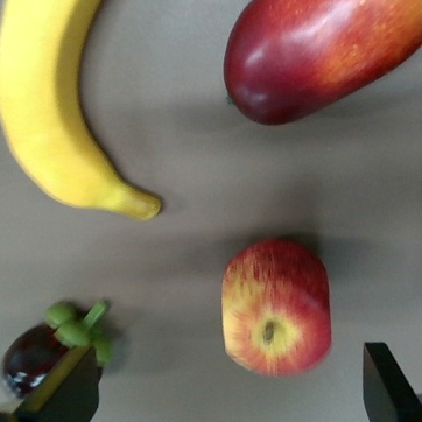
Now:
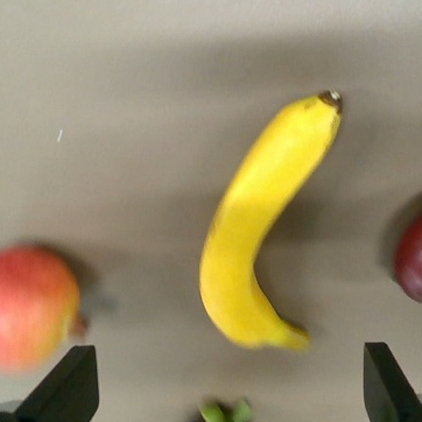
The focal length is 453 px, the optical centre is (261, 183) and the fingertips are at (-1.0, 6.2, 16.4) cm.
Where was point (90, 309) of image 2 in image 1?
out of view
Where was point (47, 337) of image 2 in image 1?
out of view
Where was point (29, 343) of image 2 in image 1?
out of view
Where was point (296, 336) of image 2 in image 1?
[142, 203]
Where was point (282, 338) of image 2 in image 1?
[122, 203]
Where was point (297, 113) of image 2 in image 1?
out of view
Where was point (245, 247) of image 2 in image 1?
[41, 51]
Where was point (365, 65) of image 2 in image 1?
out of view
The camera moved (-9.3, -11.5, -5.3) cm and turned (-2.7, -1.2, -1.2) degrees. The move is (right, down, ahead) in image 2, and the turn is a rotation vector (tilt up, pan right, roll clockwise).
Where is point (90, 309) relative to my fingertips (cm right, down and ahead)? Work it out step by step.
In image 1: out of view, so can't triangulate
Depth ≈ 34.5 cm
Right of the camera = (x − centre x) × depth ÷ focal length = (90 − 261) × 34.5 ÷ 453 = -13.0 cm
Down from the camera = (y − centre y) × depth ÷ focal length = (309 − 183) × 34.5 ÷ 453 = 9.6 cm
Offset = (right, down, depth) − fingertips = (-13.0, 9.6, 34.5) − (-1.0, 6.2, 16.4) = (-12.0, 3.4, 18.1) cm
Between the fingers? no
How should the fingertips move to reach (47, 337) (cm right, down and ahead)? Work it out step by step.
In image 1: out of view, so can't triangulate
Depth ≈ 28.3 cm
Right of the camera ≈ -13.5 cm
Down from the camera ≈ 9.7 cm
Offset = (right, down, depth) − fingertips = (-13.5, 9.7, 28.3) − (-1.0, 6.2, 16.4) = (-12.5, 3.5, 11.9) cm
Between the fingers? no
